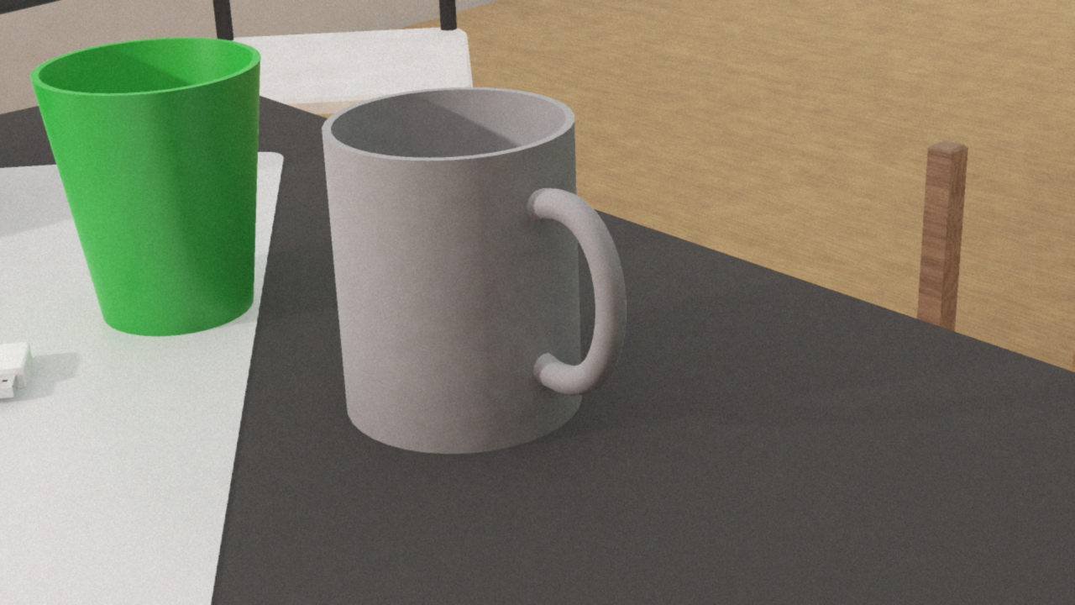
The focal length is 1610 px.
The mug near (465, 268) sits 52.0cm from the camera.
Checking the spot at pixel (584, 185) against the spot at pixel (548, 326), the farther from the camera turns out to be the spot at pixel (584, 185).
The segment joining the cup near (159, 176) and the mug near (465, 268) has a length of 15.4cm.
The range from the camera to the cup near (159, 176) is 60.9cm.
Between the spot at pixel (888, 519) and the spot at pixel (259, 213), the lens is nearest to the spot at pixel (888, 519).
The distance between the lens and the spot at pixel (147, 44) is 66.9cm.
